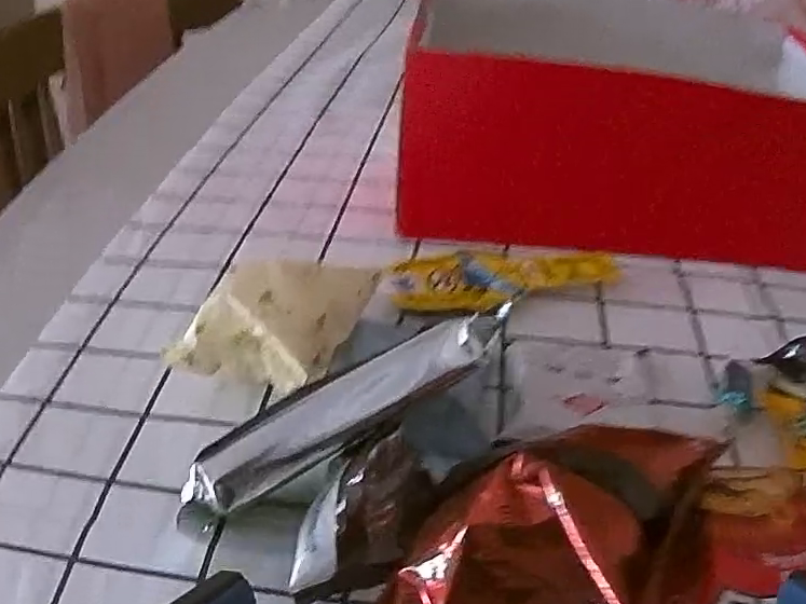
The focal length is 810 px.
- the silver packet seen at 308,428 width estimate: 0.021 meters
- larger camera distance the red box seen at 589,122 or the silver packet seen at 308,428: the red box
